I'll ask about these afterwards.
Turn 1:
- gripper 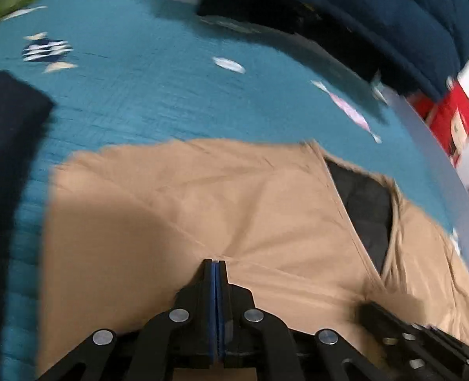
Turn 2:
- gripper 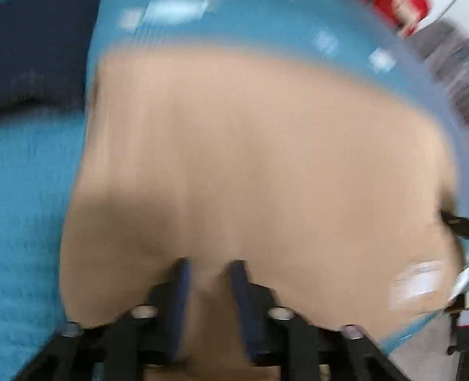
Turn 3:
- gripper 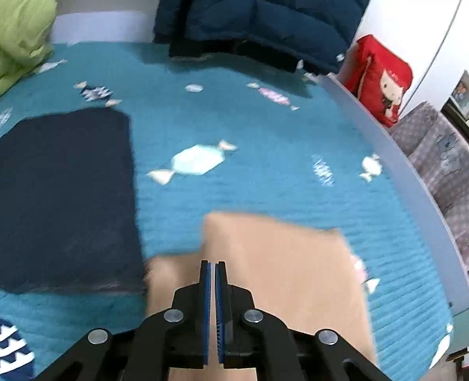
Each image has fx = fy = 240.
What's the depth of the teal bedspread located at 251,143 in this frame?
0.49 m
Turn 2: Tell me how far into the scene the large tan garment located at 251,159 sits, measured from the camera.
0.16 m
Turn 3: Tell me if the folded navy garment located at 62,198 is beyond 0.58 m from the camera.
no
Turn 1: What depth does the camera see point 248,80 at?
0.29 m
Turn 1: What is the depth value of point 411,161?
0.43 m
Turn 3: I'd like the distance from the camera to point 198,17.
0.46 m
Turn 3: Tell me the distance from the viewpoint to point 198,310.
0.08 m
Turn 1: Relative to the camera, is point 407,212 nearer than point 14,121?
no
